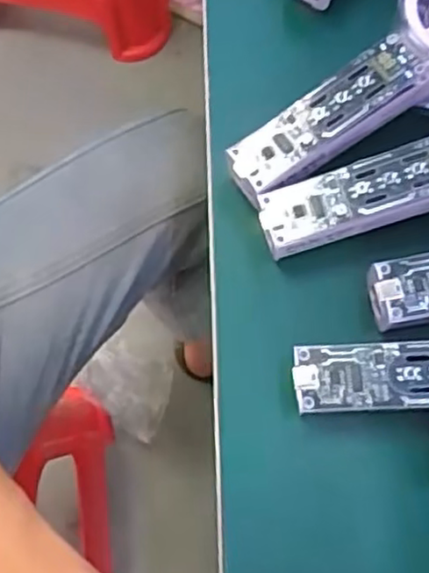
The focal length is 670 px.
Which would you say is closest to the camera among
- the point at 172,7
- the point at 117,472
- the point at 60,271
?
the point at 60,271

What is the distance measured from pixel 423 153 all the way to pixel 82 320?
31.0 cm

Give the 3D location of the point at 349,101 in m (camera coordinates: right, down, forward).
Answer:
(0.058, -0.080, 0.287)

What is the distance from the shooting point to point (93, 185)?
1.735 ft

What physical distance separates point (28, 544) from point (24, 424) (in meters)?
0.22

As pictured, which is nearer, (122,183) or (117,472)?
(122,183)

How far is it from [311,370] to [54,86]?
3.913ft

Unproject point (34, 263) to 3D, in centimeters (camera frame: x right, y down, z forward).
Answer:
(-13.3, -1.7, 48.7)

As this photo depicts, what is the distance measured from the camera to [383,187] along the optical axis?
0.923 feet

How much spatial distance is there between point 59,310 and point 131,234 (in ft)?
0.26

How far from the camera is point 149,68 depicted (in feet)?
4.02

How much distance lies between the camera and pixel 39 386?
0.50 meters

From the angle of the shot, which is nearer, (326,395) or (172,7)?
(326,395)

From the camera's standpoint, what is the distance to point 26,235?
0.50 metres

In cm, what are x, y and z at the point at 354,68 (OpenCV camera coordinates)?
(6.2, -9.6, 29.1)

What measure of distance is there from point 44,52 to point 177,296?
782 mm

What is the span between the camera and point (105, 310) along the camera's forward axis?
0.53 meters

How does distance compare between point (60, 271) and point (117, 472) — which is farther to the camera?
point (117, 472)

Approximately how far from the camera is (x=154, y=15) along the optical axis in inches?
44.99

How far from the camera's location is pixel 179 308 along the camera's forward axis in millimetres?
743

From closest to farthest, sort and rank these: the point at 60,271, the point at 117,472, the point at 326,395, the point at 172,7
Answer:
the point at 326,395
the point at 60,271
the point at 117,472
the point at 172,7

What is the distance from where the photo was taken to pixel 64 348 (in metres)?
0.51

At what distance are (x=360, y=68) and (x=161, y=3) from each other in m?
0.94
